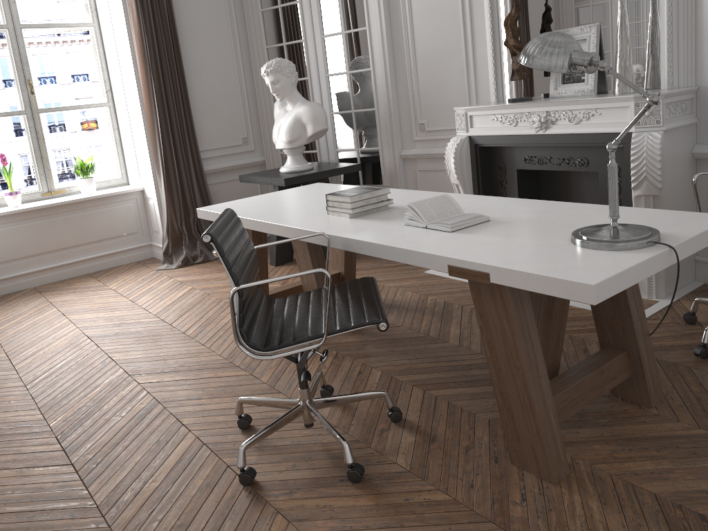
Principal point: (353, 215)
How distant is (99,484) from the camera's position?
2.28 m

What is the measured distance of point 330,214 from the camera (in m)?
3.00

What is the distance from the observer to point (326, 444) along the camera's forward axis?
2.37m

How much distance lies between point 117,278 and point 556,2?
13.4 feet

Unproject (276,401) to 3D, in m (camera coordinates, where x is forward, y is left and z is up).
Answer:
(2.45, 0.31, -0.74)

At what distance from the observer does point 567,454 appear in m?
2.14

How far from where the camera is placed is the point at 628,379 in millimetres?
2421

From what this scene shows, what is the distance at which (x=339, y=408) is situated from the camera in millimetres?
2631

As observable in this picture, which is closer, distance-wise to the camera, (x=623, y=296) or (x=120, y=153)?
(x=623, y=296)

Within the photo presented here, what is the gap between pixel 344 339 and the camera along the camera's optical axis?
337 cm

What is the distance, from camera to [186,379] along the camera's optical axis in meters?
3.09

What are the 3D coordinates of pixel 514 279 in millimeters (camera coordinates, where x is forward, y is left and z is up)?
(1836, -481, -192)

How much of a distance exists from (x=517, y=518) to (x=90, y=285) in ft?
13.9

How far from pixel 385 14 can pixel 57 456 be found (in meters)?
3.84

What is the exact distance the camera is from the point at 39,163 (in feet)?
18.1

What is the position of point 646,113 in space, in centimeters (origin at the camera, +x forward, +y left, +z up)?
(328, -157, 55)

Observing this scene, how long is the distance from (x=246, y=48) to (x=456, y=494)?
4.86m

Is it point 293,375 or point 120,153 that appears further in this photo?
point 120,153

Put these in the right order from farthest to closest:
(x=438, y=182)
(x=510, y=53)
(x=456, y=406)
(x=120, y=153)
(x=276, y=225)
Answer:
(x=120, y=153) → (x=438, y=182) → (x=510, y=53) → (x=276, y=225) → (x=456, y=406)

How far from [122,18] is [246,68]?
3.94ft

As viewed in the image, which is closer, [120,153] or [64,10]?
[120,153]

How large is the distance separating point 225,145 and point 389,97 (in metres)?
1.77

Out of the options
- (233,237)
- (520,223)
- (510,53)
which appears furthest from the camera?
(510,53)
